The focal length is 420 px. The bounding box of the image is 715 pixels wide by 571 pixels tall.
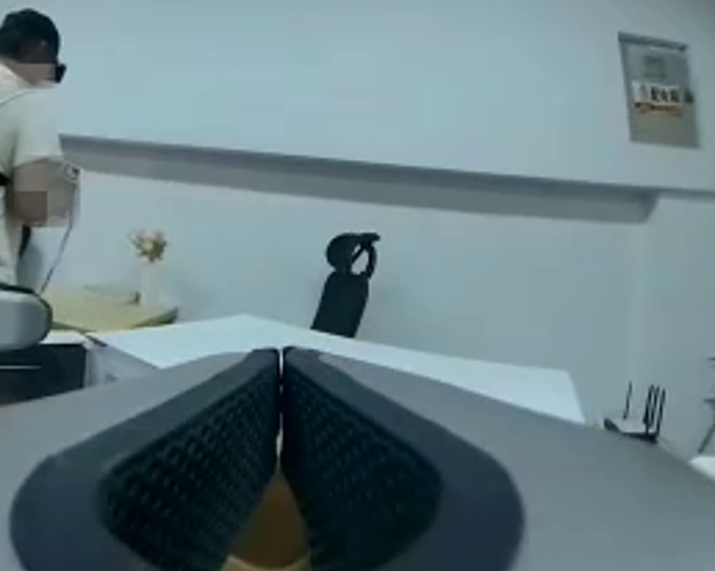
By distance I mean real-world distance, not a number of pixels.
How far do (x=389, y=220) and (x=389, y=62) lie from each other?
732 mm

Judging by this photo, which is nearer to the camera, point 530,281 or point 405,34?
point 405,34

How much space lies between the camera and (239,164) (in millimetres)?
1856

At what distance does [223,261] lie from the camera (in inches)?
75.44

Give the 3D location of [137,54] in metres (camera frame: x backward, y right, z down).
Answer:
(-1.648, -1.089, -1.090)

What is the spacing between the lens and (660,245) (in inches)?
78.65

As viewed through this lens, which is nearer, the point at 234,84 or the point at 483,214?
the point at 234,84

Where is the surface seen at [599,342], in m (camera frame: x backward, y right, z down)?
(-2.053, 1.178, 0.329)

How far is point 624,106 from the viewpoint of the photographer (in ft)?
5.941

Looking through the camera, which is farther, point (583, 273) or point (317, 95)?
point (583, 273)

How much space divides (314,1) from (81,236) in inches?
66.68

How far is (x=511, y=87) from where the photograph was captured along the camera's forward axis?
1.770 m

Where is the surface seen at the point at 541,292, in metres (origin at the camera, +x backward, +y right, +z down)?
(-2.006, 0.865, 0.063)

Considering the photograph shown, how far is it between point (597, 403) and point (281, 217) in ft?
5.914

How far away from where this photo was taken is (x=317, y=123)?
1.746 metres

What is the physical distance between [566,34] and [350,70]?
1.122 m

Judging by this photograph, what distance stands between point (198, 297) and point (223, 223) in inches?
14.83

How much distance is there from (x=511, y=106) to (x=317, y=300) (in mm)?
1259

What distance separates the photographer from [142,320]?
1628mm

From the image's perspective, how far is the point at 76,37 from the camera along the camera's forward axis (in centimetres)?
161.1

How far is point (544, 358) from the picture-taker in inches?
80.64
